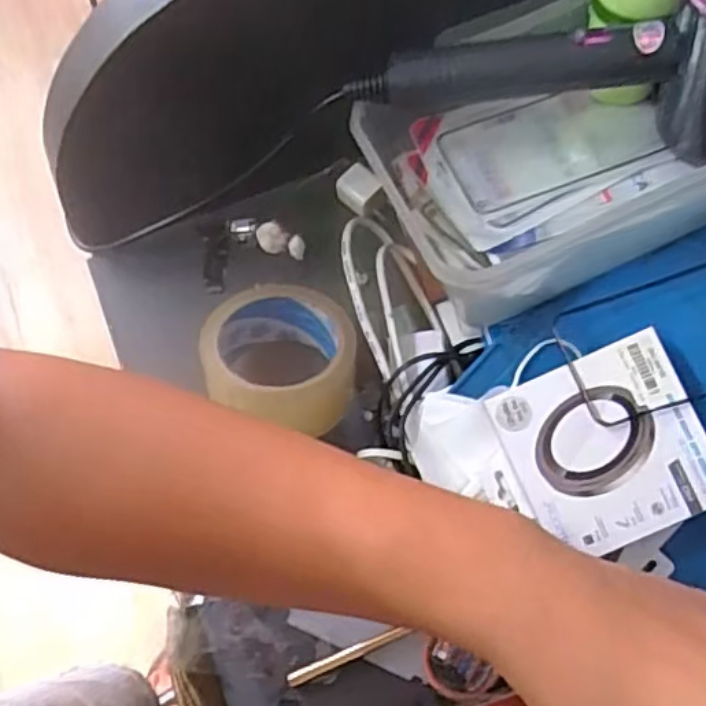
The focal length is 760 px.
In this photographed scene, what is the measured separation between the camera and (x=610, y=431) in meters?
0.418

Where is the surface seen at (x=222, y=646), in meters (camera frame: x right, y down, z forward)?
(-0.084, 0.189, 0.486)

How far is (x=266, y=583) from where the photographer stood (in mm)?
297

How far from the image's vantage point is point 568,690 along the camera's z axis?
0.260m

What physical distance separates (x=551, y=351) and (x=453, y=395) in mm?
66

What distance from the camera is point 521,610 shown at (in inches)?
10.28

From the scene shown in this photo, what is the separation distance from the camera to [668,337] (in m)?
0.452

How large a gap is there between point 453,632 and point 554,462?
173 millimetres

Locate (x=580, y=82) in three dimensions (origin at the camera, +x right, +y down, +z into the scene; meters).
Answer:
(0.130, -0.153, 0.439)

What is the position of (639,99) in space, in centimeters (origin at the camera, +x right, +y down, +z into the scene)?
(18.5, -16.3, 49.6)

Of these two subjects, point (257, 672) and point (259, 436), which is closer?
point (259, 436)

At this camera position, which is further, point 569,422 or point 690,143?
point 690,143

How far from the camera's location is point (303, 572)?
287 millimetres

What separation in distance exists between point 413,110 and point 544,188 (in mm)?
94

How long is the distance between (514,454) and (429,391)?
3.09 inches

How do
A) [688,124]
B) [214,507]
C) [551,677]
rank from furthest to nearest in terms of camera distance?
[688,124]
[214,507]
[551,677]

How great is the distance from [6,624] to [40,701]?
0.777m

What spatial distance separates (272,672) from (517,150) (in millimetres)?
366

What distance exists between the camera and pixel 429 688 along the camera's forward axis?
462mm

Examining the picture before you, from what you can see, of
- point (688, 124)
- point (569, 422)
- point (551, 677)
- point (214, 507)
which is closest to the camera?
point (551, 677)

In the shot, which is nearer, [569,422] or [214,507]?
[214,507]

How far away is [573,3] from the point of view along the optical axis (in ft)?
1.587

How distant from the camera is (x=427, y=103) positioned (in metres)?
0.472
